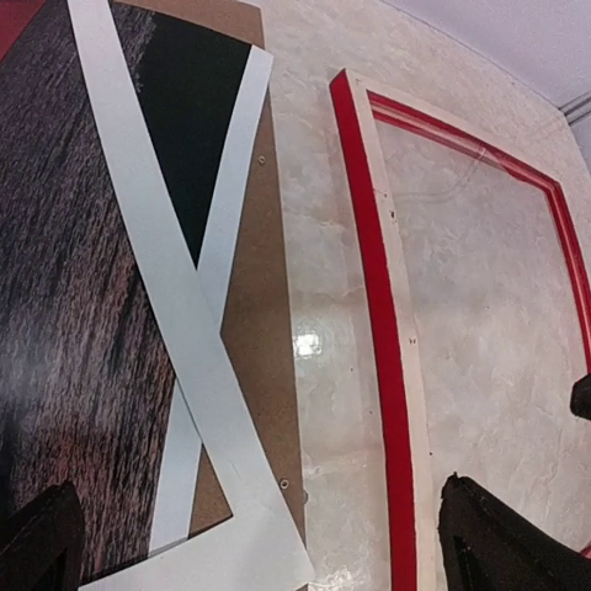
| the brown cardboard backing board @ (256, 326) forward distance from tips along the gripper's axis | 11.5 centimeters |
